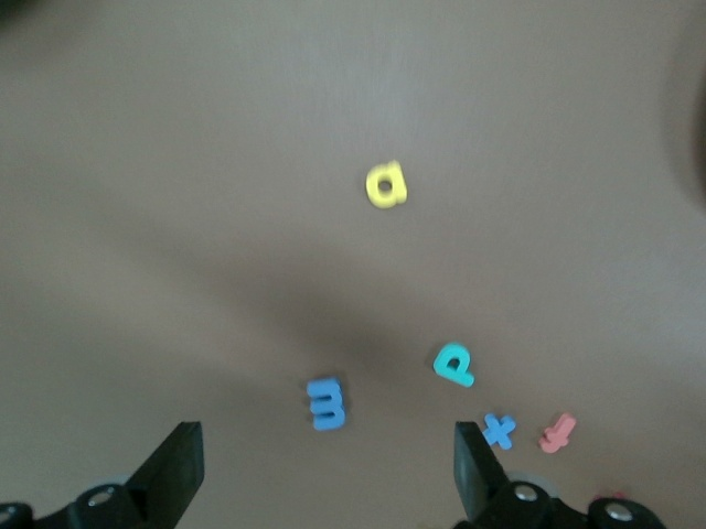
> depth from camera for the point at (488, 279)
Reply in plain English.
The distance from the camera to the point at (488, 279) is 0.302 m.
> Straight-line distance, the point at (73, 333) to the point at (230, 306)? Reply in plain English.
Taking depth into account, the point at (73, 333) and the point at (230, 306) are 0.112 m apart.
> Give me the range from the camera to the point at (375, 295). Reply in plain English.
In this image, the depth of the point at (375, 295) is roughly 0.301 m.
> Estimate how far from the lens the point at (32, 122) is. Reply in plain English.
The point at (32, 122) lies at roughly 0.268 m from the camera.
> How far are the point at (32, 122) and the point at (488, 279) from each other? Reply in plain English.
The distance separating the point at (32, 122) and the point at (488, 279) is roughly 0.316 m.
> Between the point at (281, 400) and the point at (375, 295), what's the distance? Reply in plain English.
Straight-line distance, the point at (281, 400) to the point at (375, 295): 0.105 m.
